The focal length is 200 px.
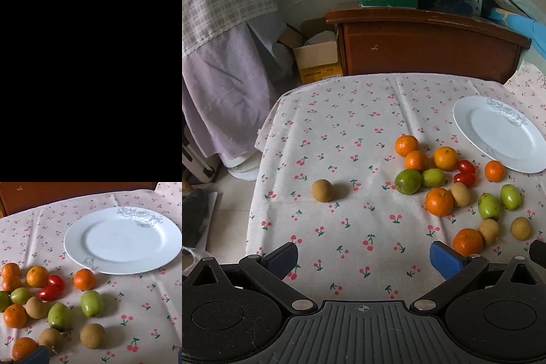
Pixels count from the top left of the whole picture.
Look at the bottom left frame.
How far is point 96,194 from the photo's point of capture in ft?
1.604

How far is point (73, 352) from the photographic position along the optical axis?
206 millimetres

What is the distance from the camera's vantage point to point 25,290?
26.8 cm

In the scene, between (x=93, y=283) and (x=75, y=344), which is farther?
(x=93, y=283)

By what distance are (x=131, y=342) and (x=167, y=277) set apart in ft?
0.373

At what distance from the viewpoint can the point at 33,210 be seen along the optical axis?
1.595 feet

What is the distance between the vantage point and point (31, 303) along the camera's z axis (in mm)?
241

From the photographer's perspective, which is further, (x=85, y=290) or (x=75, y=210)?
(x=75, y=210)

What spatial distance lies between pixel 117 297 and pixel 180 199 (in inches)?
11.71

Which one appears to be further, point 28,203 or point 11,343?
point 28,203

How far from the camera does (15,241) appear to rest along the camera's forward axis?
40.2 cm

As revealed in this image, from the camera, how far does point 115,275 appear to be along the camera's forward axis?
282 mm

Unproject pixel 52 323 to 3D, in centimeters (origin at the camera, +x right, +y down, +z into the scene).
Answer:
(-4.5, 5.6, 21.8)

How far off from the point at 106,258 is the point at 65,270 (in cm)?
6.5

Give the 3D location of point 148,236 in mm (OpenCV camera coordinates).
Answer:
(100, -67, 337)

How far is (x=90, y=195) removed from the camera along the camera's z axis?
0.490 m

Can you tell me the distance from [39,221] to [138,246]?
0.793ft

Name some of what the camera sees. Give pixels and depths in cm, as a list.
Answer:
- brown fruit [92, 335]: 19.5 cm
- tomatoes [51, 288]: 26.4 cm
- plate [123, 242]: 33.3 cm
